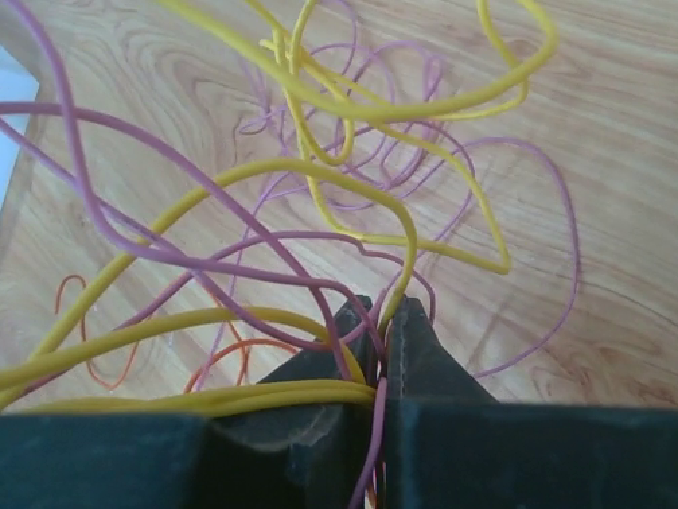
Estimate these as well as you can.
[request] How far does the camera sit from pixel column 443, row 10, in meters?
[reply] 0.194 m.
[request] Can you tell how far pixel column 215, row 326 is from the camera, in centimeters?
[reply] 26.7 cm.
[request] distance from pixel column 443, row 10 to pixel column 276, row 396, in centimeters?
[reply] 15.9 cm.
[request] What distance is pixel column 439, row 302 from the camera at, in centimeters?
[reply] 19.1 cm.
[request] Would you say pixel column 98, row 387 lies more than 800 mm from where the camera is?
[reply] No.
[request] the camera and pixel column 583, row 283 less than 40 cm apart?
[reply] Yes.
